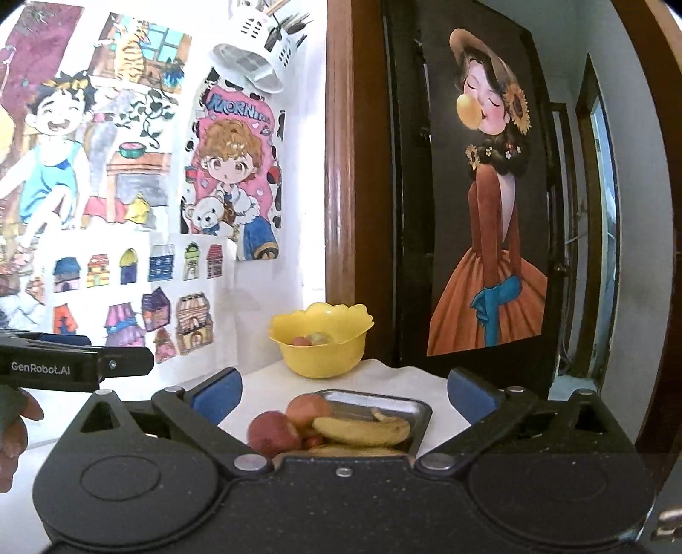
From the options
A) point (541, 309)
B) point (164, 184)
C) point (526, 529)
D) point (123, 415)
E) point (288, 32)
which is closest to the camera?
point (526, 529)

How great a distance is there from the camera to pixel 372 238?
31.10 inches

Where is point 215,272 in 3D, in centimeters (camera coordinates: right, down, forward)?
(-24.1, -3.9, 56.3)

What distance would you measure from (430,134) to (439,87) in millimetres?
203

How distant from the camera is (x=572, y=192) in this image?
180.3 centimetres

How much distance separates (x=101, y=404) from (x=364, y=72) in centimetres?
89.6

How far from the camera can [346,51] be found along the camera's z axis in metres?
0.644

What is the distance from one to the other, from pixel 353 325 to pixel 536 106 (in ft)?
4.078

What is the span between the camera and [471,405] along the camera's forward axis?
10.2 centimetres

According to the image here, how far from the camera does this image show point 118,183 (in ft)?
1.233

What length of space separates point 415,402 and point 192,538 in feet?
1.608

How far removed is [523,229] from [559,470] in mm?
1212

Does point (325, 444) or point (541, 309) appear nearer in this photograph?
point (325, 444)

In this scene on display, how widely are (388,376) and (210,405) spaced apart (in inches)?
22.04

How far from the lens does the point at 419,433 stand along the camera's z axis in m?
0.401

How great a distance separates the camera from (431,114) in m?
0.875

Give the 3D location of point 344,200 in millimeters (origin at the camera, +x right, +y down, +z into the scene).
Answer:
(1, -210, 702)

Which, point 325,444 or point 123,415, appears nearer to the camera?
point 123,415

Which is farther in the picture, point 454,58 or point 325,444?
point 454,58

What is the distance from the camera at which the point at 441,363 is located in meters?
1.004

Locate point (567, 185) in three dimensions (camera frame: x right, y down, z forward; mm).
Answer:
(1646, -800, 1828)

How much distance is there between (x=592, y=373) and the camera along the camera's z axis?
1786 mm

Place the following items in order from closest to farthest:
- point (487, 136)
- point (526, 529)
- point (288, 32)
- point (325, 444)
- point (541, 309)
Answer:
point (526, 529) → point (325, 444) → point (288, 32) → point (487, 136) → point (541, 309)
